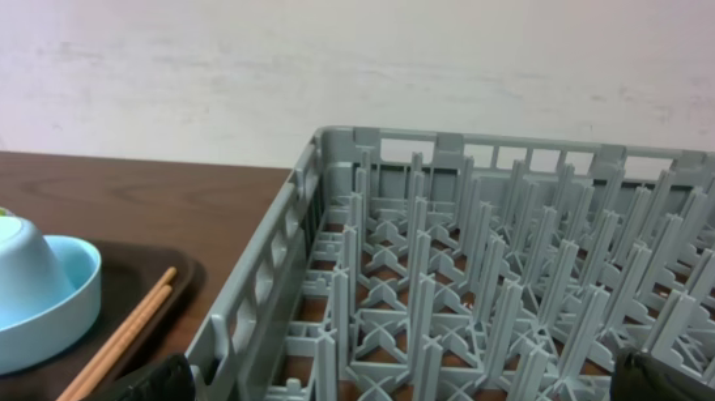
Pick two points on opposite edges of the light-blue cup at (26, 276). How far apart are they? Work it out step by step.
Physical size ~ 6.5 cm
Opposite edges: (26, 220), (26, 318)
Apparent size = 318 - 220 = 98 px
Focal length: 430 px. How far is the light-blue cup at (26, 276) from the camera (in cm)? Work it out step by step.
Distance from the camera = focal length * physical size / apparent size = 430 * 6.5 / 98 = 28.5 cm
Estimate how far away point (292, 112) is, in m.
0.570
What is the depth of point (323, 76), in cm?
54.5
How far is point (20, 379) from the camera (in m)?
0.279
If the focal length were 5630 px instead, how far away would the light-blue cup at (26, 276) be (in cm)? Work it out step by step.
Distance from the camera = focal length * physical size / apparent size = 5630 * 6.5 / 98 = 373.4 cm
